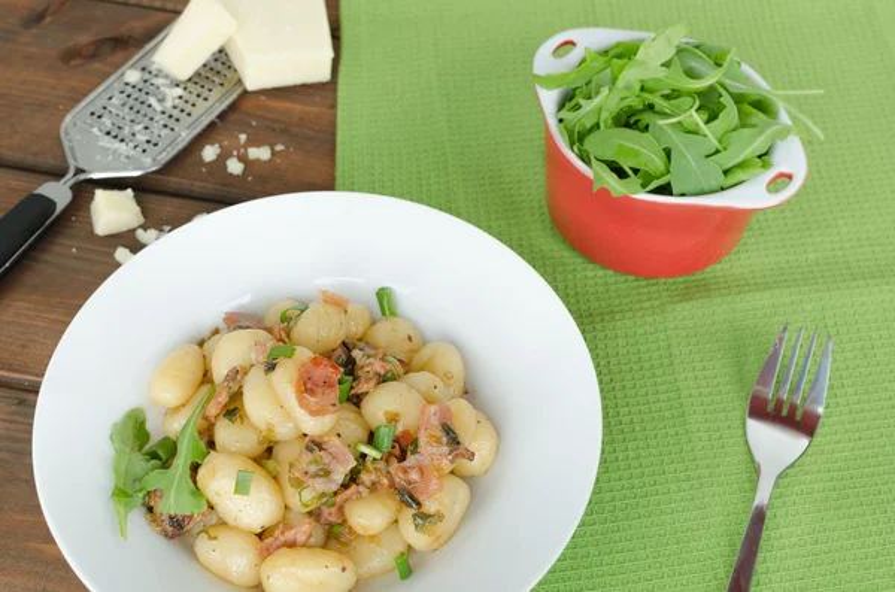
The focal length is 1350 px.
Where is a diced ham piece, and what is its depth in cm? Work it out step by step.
Pixel: (324, 464)
Opposite edges: (300, 479), (348, 448)
Size in the image = √((348 - 300)² + (479 - 448)²) = 57 px
Real size ≈ 2.0 cm
Distance from the camera = focal length · real size / size in the image = 1350 · 2.0 / 57 = 47.4 cm
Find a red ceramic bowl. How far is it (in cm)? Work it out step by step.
Pixel: (648, 213)
Opposite edges: (537, 94), (737, 240)
Size in the image = √((737 - 537)² + (240 - 94)²) = 248 px
Real size ≈ 10.2 cm
Distance from the camera = focal length · real size / size in the image = 1350 · 10.2 / 248 = 55.5 cm
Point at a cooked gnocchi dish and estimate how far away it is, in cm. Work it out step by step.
Pixel: (306, 446)
Opposite edges: (112, 467), (491, 425)
Size in the image = √((491 - 112)² + (467 - 425)²) = 381 px
Real size ≈ 13.5 cm
Distance from the camera = focal length · real size / size in the image = 1350 · 13.5 / 381 = 47.8 cm
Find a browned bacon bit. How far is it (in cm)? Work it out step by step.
Pixel: (440, 437)
Opposite edges: (427, 404), (452, 467)
Size in the image = √((452 - 427)² + (467 - 404)²) = 68 px
Real size ≈ 2.4 cm
Distance from the camera = focal length · real size / size in the image = 1350 · 2.4 / 68 = 47.6 cm
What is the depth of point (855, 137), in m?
0.64
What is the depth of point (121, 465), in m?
0.47
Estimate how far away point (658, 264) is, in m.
0.58
